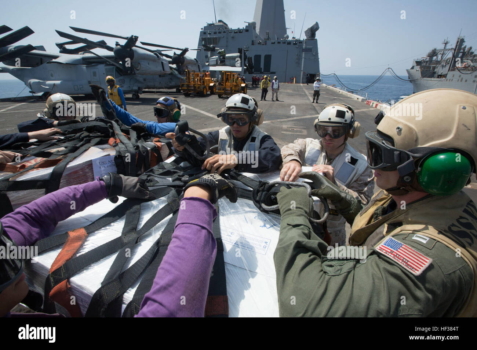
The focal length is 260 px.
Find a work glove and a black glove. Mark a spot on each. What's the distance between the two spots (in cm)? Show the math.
Work glove: at (334, 195), depth: about 96.3 cm
Black glove: at (216, 187), depth: about 80.7 cm
Offset in the image plane: about 42.3 cm
Depth offset = 96.3 - 80.7 = 15.6 cm
Distance = sqrt(offset in the image plane^2 + depth offset^2) = sqrt(42.3^2 + 15.6^2) = 45.1 cm
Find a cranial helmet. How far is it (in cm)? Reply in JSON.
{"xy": [244, 105], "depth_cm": 144.4}
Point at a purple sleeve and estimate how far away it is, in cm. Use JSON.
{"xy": [184, 264], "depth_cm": 61.6}
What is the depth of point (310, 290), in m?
0.606
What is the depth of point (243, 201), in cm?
109.0
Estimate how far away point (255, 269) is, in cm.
80.3
